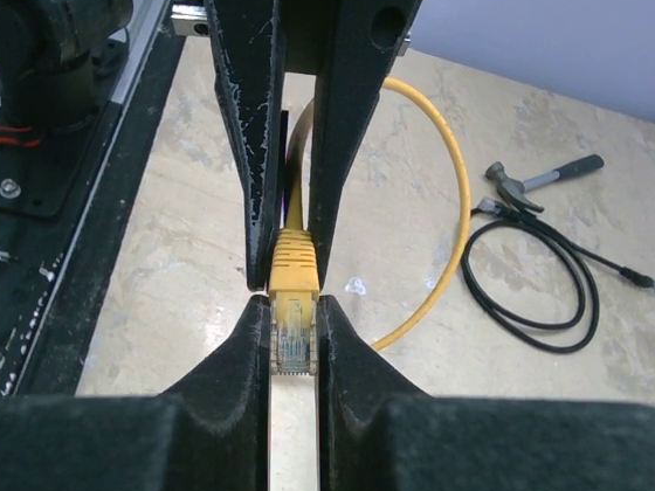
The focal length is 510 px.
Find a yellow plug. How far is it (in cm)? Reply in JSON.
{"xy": [292, 288], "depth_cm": 13.3}
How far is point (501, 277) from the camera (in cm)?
44.8
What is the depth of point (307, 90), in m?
0.514
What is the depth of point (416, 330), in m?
0.395
